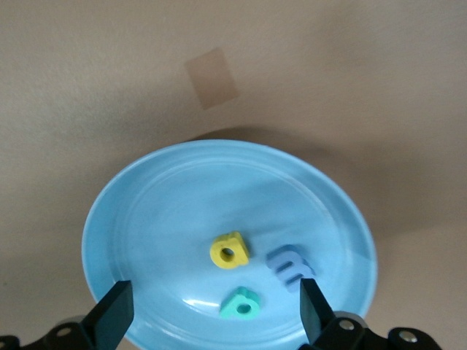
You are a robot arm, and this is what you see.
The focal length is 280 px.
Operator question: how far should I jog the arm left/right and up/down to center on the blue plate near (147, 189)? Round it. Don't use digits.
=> left two inches, then up two inches
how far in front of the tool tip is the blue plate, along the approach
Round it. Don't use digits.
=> one inch
